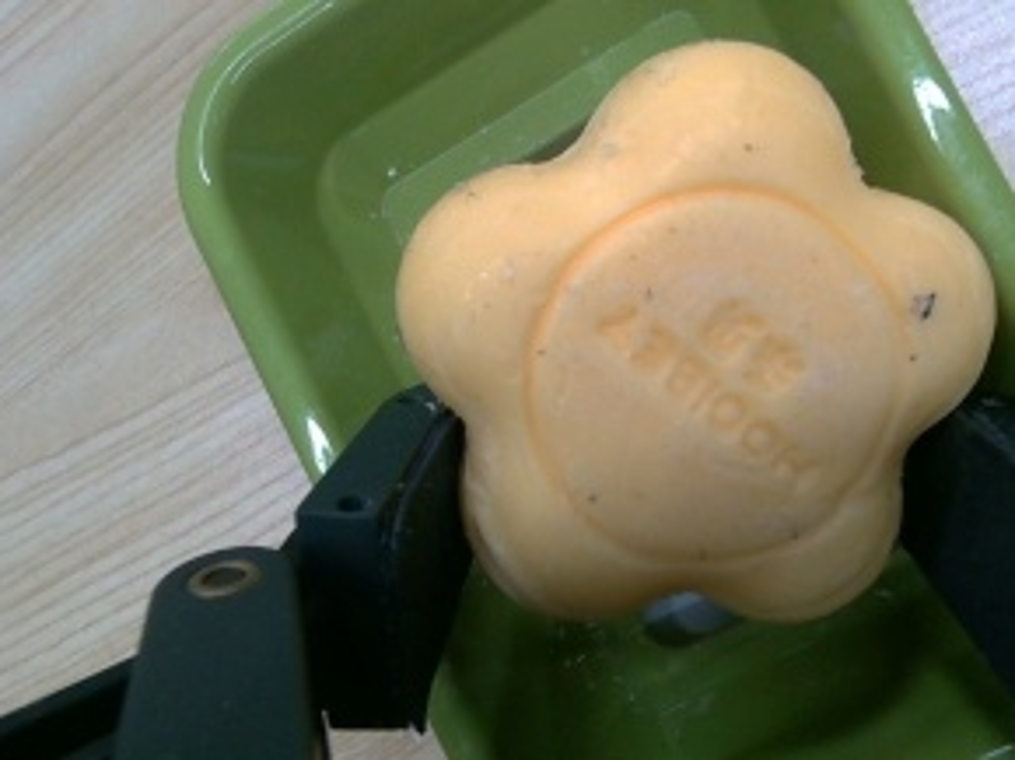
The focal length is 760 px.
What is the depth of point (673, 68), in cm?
6.6
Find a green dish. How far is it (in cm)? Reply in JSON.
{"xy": [831, 726], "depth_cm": 10.4}
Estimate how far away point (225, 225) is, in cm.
9.4
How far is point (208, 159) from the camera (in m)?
0.094
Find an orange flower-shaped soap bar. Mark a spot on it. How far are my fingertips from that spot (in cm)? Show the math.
Where the fingertips would meet: pixel (684, 434), depth ≈ 11.2 cm
Orange flower-shaped soap bar: pixel (694, 316), depth ≈ 6.4 cm
Forward = object depth − fingertip depth = 6.4 − 11.2 = -4.8 cm
Right of the fingertips ≈ -0.3 cm
Down from the fingertips ≈ -1.1 cm
Total distance = √(forward² + right² + down²) = √((-4.8)² + (-0.3)² + (-1.1)²) = 4.9 cm
